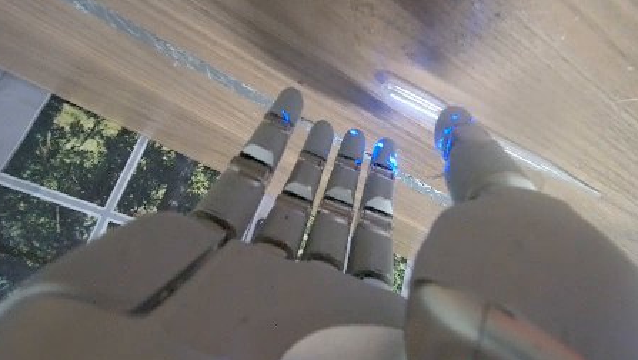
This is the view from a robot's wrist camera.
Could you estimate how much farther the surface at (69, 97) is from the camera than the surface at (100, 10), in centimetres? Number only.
19.7
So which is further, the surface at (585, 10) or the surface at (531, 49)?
surface at (531, 49)
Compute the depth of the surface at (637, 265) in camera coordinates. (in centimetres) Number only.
25.3
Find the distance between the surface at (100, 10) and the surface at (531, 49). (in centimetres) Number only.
25.7
